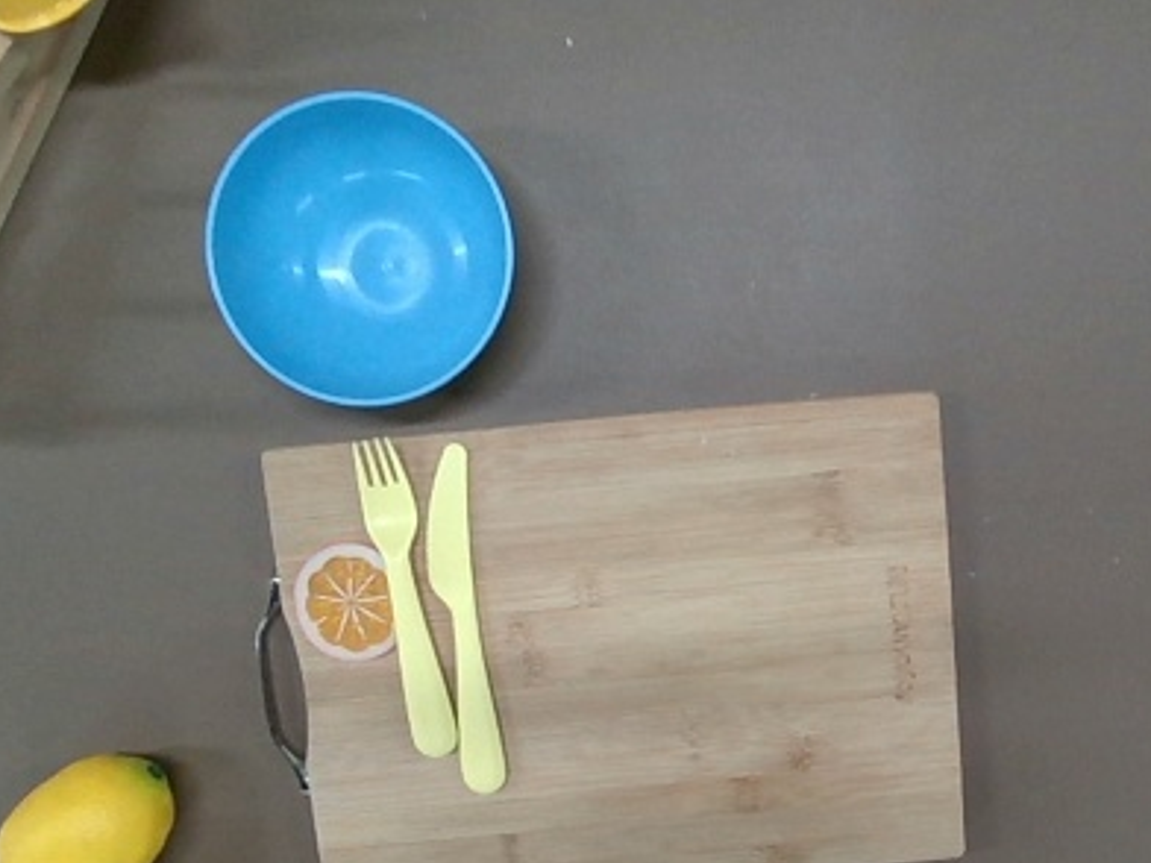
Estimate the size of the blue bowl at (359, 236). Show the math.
Real span: about 13.6 cm
Opposite edges: (359, 92), (359, 406)
Span in pixels = 406 - 92 = 314 px
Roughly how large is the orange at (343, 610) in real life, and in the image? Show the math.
Real span: about 5.6 cm
Opposite edges: (339, 544), (347, 658)
Span in pixels = sqrt((347 - 339)^2 + (658 - 544)^2) = 114 px
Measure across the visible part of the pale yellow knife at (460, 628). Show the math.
Real span: about 16.3 cm
Opposite edges: (440, 463), (481, 789)
Span in pixels = sqrt((481 - 440)^2 + (789 - 463)^2) = 329 px
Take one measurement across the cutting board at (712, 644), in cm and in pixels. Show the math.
Real span: about 32.3 cm
Opposite edges: (303, 678), (953, 625)
Span in pixels = sqrt((953 - 303)^2 + (678 - 625)^2) = 652 px
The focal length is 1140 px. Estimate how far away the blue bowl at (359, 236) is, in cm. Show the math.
Depth = focal length * real span / span in pixels = 1140 * 13.6 / 314 = 49.4 cm
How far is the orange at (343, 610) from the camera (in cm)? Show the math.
Depth = focal length * real span / span in pixels = 1140 * 5.6 / 114 = 56.0 cm
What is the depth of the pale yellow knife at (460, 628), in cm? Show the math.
Depth = focal length * real span / span in pixels = 1140 * 16.3 / 329 = 56.5 cm
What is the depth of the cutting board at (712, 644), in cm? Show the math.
Depth = focal length * real span / span in pixels = 1140 * 32.3 / 652 = 56.5 cm
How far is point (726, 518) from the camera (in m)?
0.56
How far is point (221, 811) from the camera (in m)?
0.58
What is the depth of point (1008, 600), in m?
0.58
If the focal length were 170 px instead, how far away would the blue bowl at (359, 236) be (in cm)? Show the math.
Depth = focal length * real span / span in pixels = 170 * 13.6 / 314 = 7.4 cm
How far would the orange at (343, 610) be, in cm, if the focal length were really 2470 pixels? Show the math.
Depth = focal length * real span / span in pixels = 2470 * 5.6 / 114 = 121.3 cm
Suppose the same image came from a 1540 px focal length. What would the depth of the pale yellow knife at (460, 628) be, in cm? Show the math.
Depth = focal length * real span / span in pixels = 1540 * 16.3 / 329 = 76.3 cm
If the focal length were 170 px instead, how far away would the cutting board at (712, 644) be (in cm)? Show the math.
Depth = focal length * real span / span in pixels = 170 * 32.3 / 652 = 8.4 cm
